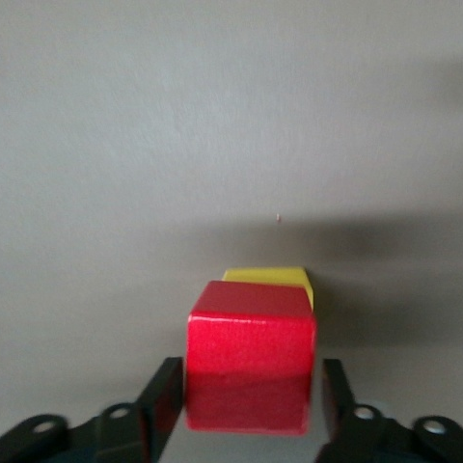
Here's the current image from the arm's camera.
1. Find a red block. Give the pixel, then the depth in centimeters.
(251,361), 15 cm
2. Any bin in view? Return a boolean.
False
